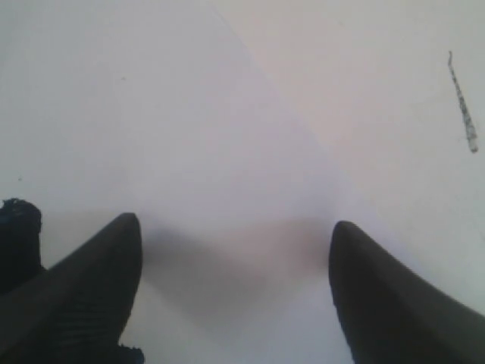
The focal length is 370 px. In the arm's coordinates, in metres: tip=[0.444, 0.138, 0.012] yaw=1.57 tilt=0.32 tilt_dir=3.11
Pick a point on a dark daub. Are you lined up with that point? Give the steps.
Dark daub: at (19, 227)
Going straight down, the gripper lands at: (239, 259)
Offset right in the picture ≈ -0.073 m
Offset up in the picture ≈ 0.010 m
Picture right, in the arm's axes = (cos(yaw), sin(yaw)) = (cos(1.57), sin(1.57)) = (0.001, 1.000)
Picture up, in the arm's axes = (-sin(yaw), cos(yaw)) = (-1.000, 0.001)
Move = offset right × picture right + offset up × picture up = -0.073 × (0.001, 1.000) + 0.010 × (-1.000, 0.001) = (-0.010, -0.073) m
New position = tip + move = (0.444, 0.138) + (-0.010, -0.073) = (0.434, 0.065) m
Length of the move = √((-0.010)² + (-0.073)²) = 0.074 m
Lined up (within 0.02 m)? 0.074 ≥ 0.02, so no
